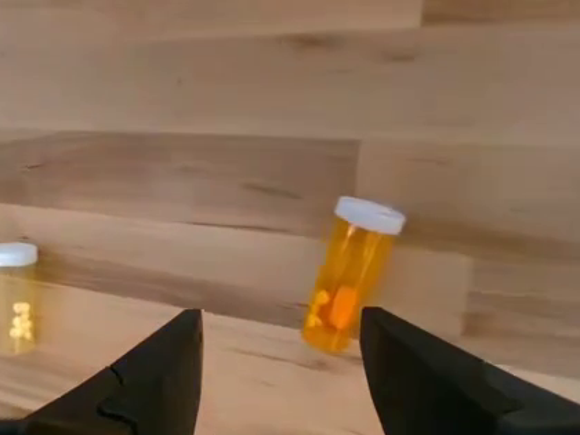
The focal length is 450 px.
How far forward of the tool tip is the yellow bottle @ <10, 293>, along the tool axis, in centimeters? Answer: Close to 14.1 centimeters.
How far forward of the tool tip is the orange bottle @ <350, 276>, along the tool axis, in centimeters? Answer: Close to 7.3 centimeters.
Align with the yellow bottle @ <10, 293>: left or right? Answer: Left!
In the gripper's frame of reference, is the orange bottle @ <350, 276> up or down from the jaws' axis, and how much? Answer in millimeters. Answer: The up/down offset of the orange bottle @ <350, 276> from the tool axis, in the gripper's own frame, is 20 millimeters down.
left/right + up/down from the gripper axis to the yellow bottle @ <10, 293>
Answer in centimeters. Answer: The gripper should go 15.0 centimeters to the left and 6.1 centimeters down.
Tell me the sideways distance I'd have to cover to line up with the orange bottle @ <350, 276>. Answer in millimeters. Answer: It comes to 32 millimeters to the right.
